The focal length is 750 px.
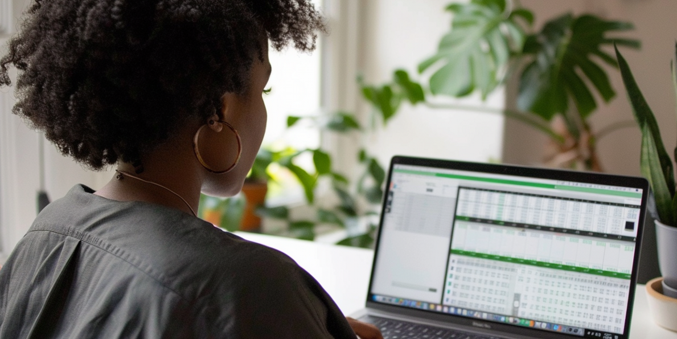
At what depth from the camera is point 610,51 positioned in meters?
2.70

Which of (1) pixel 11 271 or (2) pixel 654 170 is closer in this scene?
(1) pixel 11 271

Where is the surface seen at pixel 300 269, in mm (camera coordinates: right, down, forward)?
(-39, 101, 766)

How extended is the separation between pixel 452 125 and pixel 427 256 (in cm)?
142

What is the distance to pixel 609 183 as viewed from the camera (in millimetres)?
1109

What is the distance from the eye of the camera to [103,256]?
752 millimetres

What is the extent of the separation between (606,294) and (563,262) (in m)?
0.07

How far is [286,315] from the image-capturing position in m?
0.70

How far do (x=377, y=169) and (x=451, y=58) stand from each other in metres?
0.40

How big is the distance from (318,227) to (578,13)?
1240 mm

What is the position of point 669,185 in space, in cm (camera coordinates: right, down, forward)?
(52, 3, 119)

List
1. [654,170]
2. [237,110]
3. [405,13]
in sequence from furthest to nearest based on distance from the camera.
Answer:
[405,13] > [654,170] > [237,110]

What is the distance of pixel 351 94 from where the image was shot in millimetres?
2716

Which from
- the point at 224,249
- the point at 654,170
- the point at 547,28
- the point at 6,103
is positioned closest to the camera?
the point at 224,249

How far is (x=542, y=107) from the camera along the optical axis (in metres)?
2.13

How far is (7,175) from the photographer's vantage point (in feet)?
5.11

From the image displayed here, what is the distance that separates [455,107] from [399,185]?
124 centimetres

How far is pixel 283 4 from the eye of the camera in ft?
3.01

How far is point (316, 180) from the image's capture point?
2.18 meters

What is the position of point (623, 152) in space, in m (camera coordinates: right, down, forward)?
(1.08, -0.06, 2.85)

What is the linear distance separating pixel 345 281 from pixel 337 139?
54.7 inches

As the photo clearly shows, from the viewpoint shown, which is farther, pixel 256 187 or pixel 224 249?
pixel 256 187

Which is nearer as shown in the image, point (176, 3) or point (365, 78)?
point (176, 3)
